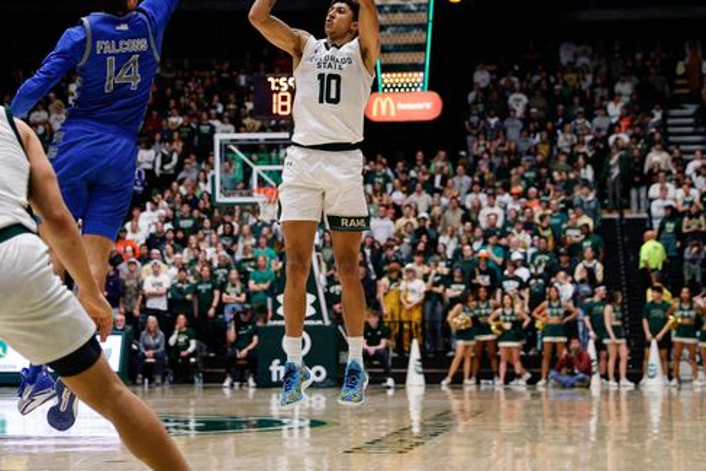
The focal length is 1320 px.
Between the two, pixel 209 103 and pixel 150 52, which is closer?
pixel 150 52

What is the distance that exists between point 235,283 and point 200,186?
17.4 feet

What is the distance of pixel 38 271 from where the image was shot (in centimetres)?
424

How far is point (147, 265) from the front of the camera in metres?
20.8

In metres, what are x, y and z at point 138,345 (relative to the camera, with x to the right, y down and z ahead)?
(-3.27, 1.68, 20.02)

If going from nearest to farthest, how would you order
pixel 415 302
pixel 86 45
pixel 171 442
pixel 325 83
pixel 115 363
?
pixel 171 442, pixel 86 45, pixel 325 83, pixel 115 363, pixel 415 302

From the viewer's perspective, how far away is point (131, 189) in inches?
307

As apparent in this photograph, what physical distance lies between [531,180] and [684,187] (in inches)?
123

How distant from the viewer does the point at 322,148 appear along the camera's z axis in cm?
893

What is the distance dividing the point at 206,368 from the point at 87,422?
31.5 ft

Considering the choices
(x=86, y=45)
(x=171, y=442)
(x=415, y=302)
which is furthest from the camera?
(x=415, y=302)

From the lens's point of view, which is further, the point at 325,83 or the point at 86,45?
the point at 325,83

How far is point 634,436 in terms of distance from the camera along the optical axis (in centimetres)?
943

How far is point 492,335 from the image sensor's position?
1985 centimetres

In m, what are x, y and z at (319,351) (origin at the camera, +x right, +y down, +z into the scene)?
(-0.42, 1.46, 16.65)

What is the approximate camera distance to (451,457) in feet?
25.9

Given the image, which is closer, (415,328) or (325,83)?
(325,83)

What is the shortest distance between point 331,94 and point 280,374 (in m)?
9.70

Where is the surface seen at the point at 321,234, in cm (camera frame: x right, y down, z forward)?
(-53, -2, 2171)

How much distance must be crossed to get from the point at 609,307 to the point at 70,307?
53.8 ft

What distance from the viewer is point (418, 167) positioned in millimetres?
26018

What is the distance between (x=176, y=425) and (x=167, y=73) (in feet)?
76.9

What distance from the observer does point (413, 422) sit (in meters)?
10.8
